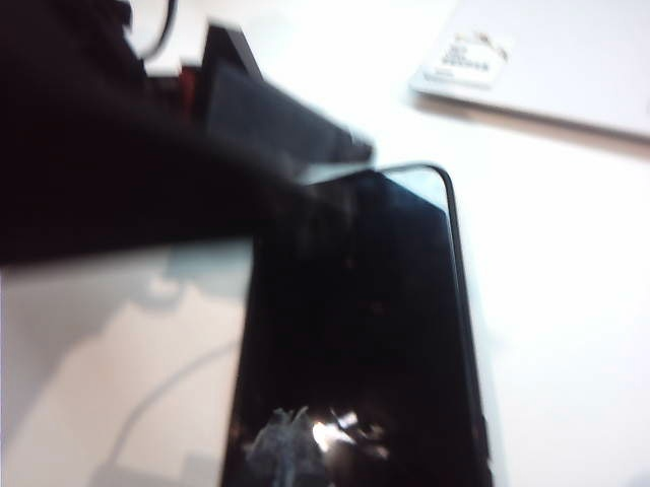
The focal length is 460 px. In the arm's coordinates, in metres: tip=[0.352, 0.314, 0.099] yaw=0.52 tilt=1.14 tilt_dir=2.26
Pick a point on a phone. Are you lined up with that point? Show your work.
Phone: pixel (358, 390)
Going straight down, the gripper lands at: (361, 456)
Error right in the image ≈ -0.001 m
Error up in the image ≈ 0.019 m
Image right, in the arm's axes = (cos(yaw), sin(yaw)) = (cos(0.52), sin(0.52)) = (0.868, 0.497)
Image up, in the arm's axes = (-sin(yaw), cos(yaw)) = (-0.497, 0.868)
Move = error right × image right + error up × image up = -0.001 × (0.868, 0.497) + 0.019 × (-0.497, 0.868) = (-0.010, 0.016) m
Goal = tip + move = (0.352, 0.314) + (-0.010, 0.016) = (0.342, 0.330) m
Distance to move = √((-0.010)² + 0.016²) = 0.019 m
Lined up (within 0.02 m)? 0.019 < 0.02, so yes
